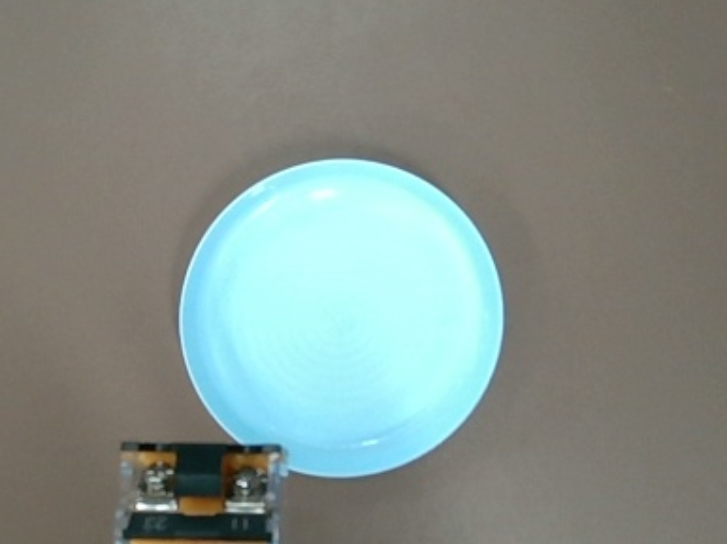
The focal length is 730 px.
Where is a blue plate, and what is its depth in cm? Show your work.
Pixel: (339, 305)
Endpoints: (199, 245), (484, 387)
Size in the image = sqrt((484 - 199)**2 + (387 - 245)**2) = 318 px
Real size ~ 18.5 cm
Distance from the camera = focal length * real size / size in the image = 730 * 18.5 / 318 = 42.5 cm
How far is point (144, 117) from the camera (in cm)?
42.2
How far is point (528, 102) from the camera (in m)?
0.412
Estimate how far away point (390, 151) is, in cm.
42.1
